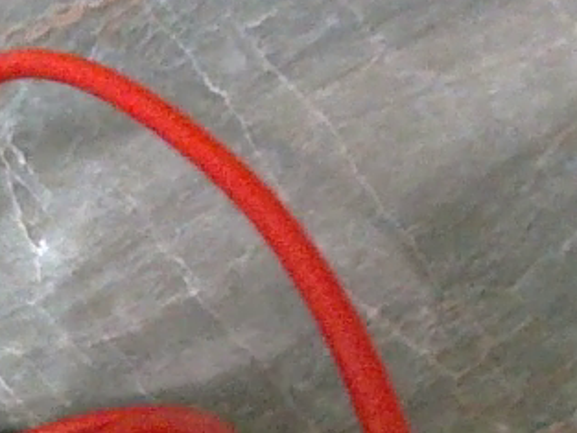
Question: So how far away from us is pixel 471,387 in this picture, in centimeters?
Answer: 8.6 cm

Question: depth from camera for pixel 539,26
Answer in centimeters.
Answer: 8.5 cm

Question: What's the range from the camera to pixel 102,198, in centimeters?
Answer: 10.0 cm

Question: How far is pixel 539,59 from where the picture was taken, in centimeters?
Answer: 8.5 cm

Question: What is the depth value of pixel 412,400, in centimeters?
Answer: 8.8 cm

